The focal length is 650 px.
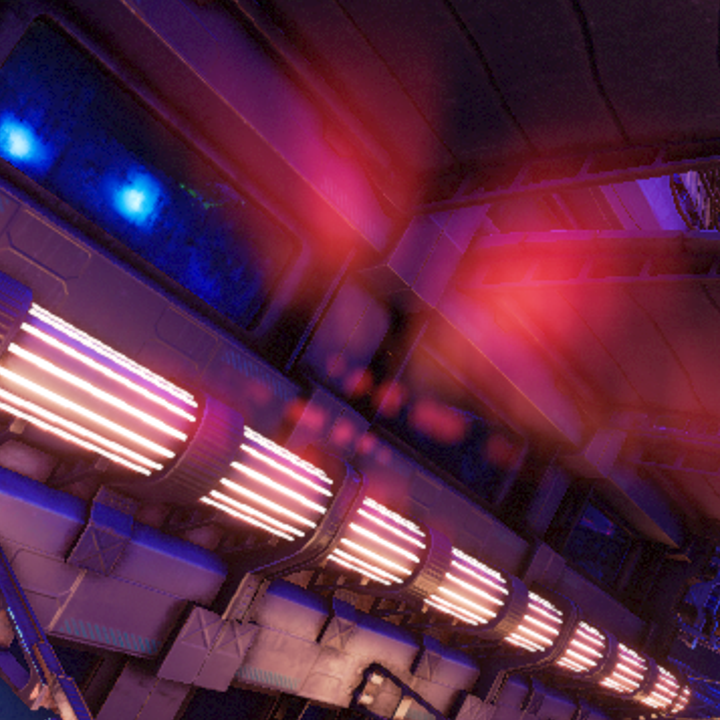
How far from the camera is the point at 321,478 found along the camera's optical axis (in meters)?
5.99

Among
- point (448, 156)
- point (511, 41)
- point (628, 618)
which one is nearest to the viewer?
point (511, 41)

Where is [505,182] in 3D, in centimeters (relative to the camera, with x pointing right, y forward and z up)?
(138, 628, 164)

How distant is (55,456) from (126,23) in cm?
351

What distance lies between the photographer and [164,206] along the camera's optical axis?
625 centimetres

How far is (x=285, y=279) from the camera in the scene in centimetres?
696

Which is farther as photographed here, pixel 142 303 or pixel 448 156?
pixel 448 156

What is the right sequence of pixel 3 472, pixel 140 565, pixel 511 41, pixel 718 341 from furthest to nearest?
pixel 718 341 → pixel 140 565 → pixel 3 472 → pixel 511 41

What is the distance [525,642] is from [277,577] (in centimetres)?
428

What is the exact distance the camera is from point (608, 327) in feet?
25.7

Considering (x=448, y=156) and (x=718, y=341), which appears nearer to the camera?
(x=448, y=156)

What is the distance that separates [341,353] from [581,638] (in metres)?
5.87

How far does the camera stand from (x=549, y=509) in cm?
1048

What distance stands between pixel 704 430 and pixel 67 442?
13.0 metres

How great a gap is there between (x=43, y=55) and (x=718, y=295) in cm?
630

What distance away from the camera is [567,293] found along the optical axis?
7561mm

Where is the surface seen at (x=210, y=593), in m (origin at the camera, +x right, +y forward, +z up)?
(-1.49, 6.29, -2.37)

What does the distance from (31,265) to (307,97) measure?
114 inches

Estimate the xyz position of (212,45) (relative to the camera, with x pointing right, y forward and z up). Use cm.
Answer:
(-121, 561, 257)

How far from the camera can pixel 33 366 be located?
429cm

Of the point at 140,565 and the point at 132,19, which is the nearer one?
the point at 132,19

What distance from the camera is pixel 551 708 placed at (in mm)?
10783

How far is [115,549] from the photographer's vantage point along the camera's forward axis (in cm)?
554
